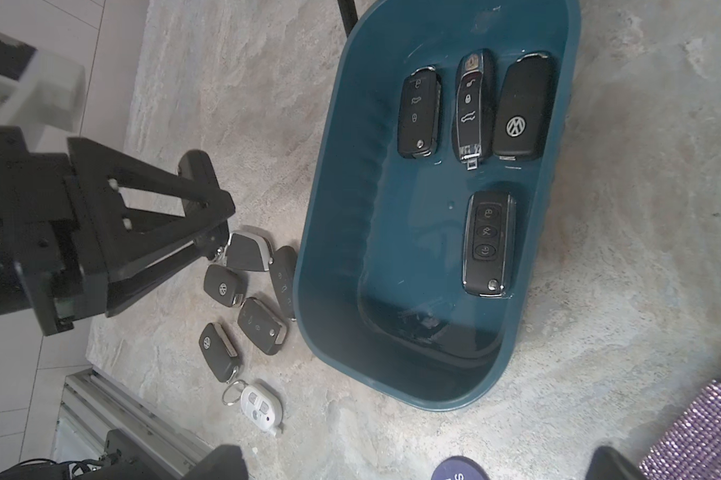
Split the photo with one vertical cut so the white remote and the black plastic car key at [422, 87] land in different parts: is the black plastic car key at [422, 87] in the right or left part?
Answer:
right
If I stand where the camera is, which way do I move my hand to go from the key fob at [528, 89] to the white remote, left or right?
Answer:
left
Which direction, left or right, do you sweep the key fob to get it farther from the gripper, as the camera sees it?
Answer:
right
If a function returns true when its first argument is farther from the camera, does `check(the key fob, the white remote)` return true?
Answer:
no
